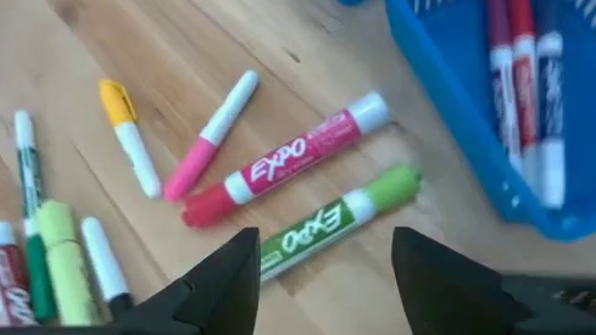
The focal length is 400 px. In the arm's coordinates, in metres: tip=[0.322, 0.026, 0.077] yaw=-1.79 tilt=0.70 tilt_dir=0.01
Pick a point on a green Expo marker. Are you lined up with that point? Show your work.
Green Expo marker: pixel (339, 219)
Going straight down, the gripper lands at: (346, 269)
Offset right in the image: about -0.002 m
Offset up in the image: about 0.022 m
Image right, in the arm's axes = (cos(yaw), sin(yaw)) = (cos(-1.79), sin(-1.79)) = (-0.217, -0.976)
Image up, in the arm's axes = (-sin(yaw), cos(yaw)) = (0.976, -0.217)
Move = offset right * image right + offset up * image up = -0.002 * (-0.217, -0.976) + 0.022 * (0.976, -0.217) = (0.022, -0.003) m
New position = tip + move = (0.322, 0.026) + (0.022, -0.003) = (0.344, 0.023) m
Distance to move = sqrt(0.022^2 + (-0.003)^2) = 0.022 m
Lined up (within 0.02 m)? 0.022 >= 0.02, so no
